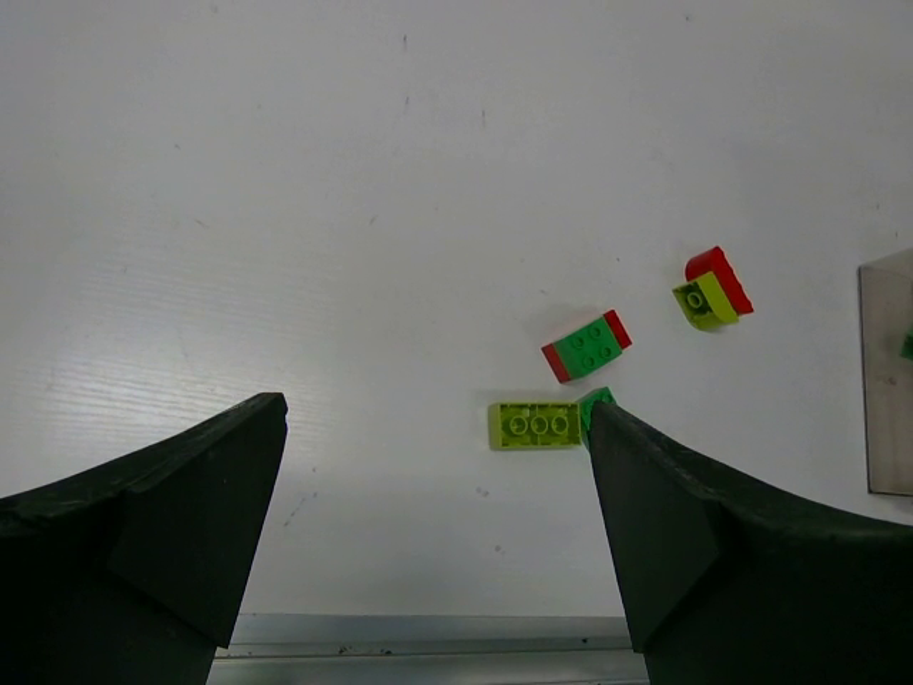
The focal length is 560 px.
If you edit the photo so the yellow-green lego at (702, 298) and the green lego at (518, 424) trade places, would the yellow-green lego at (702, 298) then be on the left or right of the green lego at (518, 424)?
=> left
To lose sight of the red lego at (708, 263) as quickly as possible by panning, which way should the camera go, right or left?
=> left
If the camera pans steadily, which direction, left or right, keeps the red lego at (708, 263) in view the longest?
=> right
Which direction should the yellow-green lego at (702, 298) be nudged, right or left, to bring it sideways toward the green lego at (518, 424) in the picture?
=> left
